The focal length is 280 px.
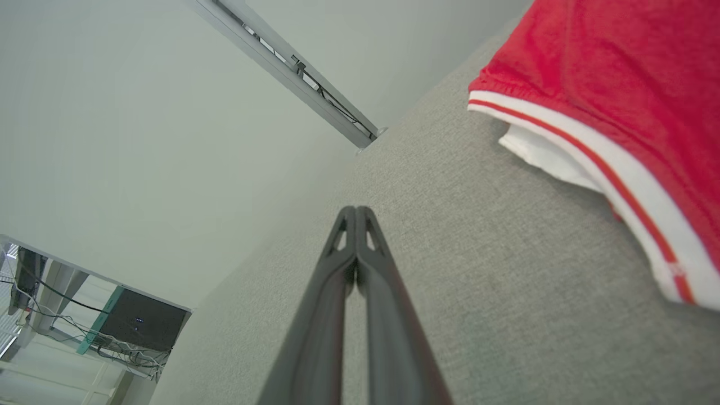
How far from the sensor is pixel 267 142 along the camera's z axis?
0.698 metres

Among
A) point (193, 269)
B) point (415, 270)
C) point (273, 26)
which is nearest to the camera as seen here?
point (415, 270)

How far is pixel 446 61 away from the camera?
23.72 inches

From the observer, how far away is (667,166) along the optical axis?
94mm

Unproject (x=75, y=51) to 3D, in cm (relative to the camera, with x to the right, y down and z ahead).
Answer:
(-61.0, -31.8, 55.8)

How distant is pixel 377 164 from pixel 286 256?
175mm

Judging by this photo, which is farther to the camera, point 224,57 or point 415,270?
point 224,57

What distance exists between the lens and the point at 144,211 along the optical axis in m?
0.800

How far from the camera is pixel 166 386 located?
18.59 inches

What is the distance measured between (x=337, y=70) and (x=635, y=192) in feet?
1.983

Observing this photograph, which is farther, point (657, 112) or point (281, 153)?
point (281, 153)

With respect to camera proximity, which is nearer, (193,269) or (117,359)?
(193,269)

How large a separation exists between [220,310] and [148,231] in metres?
0.571

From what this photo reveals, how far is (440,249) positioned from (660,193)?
11.3 cm

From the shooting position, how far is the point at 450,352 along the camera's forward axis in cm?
14.6

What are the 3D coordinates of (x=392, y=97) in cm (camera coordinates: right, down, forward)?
(8.1, -24.0, 64.8)

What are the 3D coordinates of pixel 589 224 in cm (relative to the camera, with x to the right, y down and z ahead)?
(11.2, 1.2, 13.0)

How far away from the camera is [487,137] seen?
0.698 feet

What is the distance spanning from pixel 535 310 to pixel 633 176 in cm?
7.0

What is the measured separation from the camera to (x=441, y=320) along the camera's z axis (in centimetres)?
15.9

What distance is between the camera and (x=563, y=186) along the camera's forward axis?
149 mm

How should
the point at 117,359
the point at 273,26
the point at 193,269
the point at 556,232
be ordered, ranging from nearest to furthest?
the point at 556,232
the point at 273,26
the point at 193,269
the point at 117,359

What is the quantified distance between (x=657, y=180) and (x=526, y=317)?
3.05 inches
